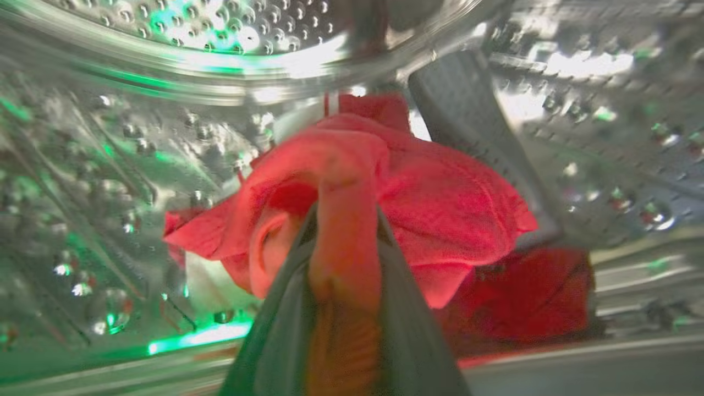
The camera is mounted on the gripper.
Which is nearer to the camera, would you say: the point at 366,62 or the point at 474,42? the point at 474,42
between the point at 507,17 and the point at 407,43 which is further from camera the point at 407,43
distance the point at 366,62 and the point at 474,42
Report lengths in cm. 11.2cm
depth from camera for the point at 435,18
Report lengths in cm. 27.4cm
